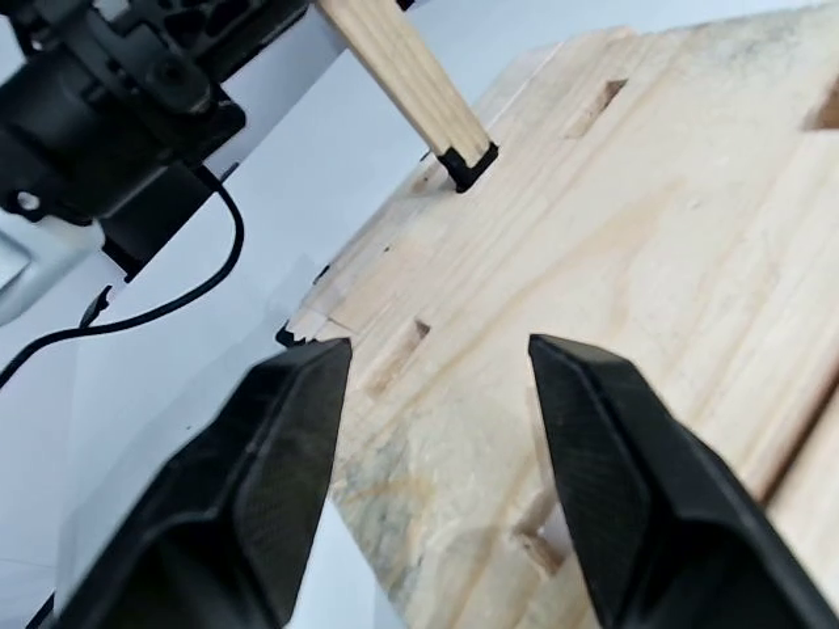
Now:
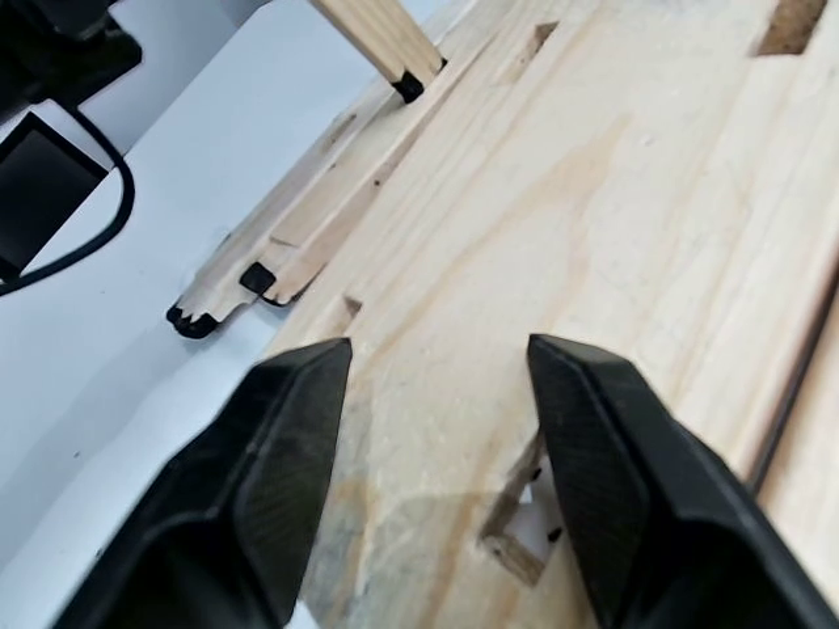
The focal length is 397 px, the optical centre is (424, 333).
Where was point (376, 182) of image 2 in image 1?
[451, 221]
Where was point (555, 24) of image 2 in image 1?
[624, 81]
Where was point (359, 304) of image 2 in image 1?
[428, 328]
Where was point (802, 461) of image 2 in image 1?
[794, 505]
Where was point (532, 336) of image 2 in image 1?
on the gripper
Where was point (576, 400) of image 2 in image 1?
on the gripper
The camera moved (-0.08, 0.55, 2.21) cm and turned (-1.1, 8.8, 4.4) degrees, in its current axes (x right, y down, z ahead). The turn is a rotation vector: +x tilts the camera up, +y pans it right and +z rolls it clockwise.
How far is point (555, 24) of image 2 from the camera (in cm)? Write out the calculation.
Match in image 1: (624, 81)
Lens distortion: small
Without the rotation = (624, 81) rotated by (1.1, -8.8, -4.4) degrees = (536, 74)
Disparity in y = 74 - 24 = 50 px
Pixels from centre = 74 - 333 = -259 px
Depth = (focal length * move down - pixels from centre * move ahead) / disparity = (397 * 0.55 - (-259) * 2.21) / 50 = (218.35 - (-572.39)) / 50 = 790.74 / 50 = 15.8 cm
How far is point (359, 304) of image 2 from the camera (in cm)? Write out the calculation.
Match in image 1: (428, 328)
Lens distortion: small
Without the rotation = (428, 328) rotated by (1.1, -8.8, -4.4) degrees = (366, 322)
Disparity in y = 322 - 304 = 18 px
Pixels from centre = 322 - 333 = -11 px
Depth = (focal length * move down - pixels from centre * move ahead) / disparity = (397 * 0.55 - (-11) * 2.21) / 18 = (218.35 - (-24.31)) / 18 = 242.66 / 18 = 13.5 cm
